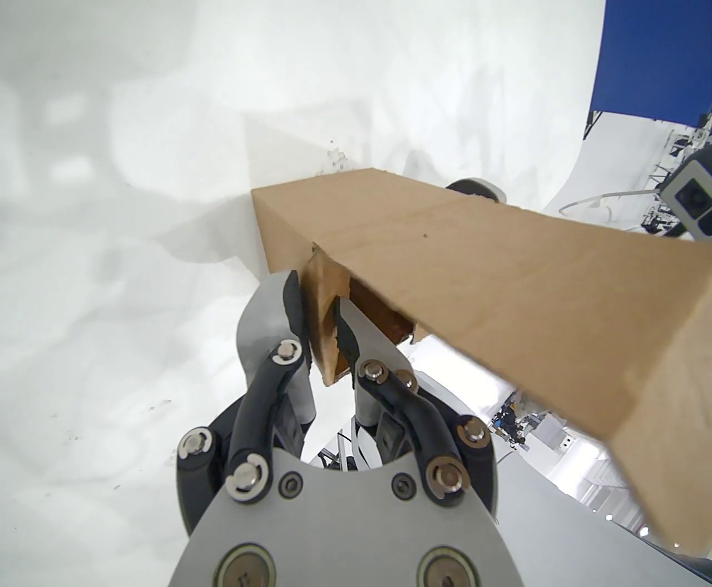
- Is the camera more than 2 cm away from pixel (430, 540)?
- Yes.
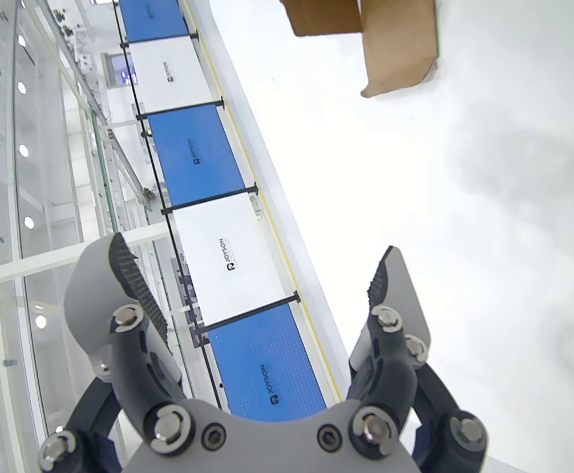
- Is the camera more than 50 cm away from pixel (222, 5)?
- Yes.
